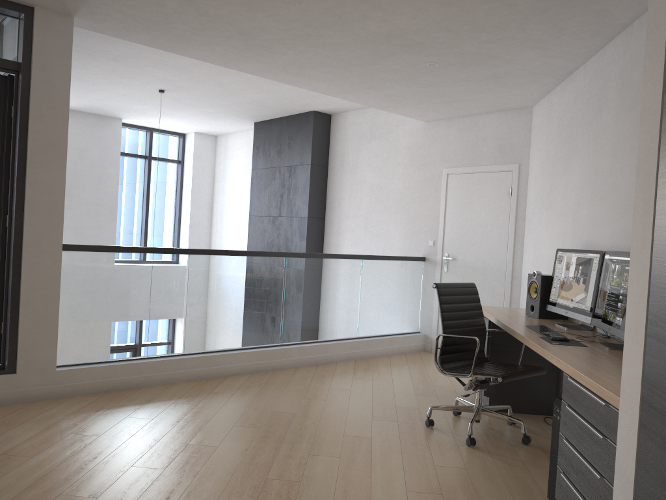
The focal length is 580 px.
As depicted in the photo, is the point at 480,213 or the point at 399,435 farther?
the point at 480,213

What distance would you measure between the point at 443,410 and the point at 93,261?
278cm

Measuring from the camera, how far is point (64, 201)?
408 cm

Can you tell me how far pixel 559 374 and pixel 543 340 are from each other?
141 cm

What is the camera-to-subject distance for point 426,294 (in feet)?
22.2

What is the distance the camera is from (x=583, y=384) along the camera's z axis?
243cm

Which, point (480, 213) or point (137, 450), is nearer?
point (137, 450)

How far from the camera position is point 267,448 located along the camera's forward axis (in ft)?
11.1

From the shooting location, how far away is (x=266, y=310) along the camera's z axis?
17.7 feet

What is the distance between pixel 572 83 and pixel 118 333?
411 centimetres

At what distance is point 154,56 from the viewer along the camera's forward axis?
589cm

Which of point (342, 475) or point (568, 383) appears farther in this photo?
point (342, 475)

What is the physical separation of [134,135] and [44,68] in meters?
6.37

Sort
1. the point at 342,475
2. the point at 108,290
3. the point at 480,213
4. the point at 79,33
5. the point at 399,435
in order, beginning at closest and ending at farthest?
the point at 342,475 < the point at 399,435 < the point at 108,290 < the point at 79,33 < the point at 480,213

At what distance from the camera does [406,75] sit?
4976mm

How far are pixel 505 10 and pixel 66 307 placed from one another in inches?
142

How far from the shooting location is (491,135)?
617cm

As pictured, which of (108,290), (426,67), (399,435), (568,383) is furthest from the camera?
(426,67)

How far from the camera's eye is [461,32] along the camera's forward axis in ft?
12.8

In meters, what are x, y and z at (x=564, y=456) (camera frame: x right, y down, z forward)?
(1.04, 0.93, 2.60)

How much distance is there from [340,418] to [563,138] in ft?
9.54

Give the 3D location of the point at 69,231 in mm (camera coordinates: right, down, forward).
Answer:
(-4134, -291, 9040)

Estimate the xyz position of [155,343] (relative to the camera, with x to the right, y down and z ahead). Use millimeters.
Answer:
(-1445, 758, 4685)
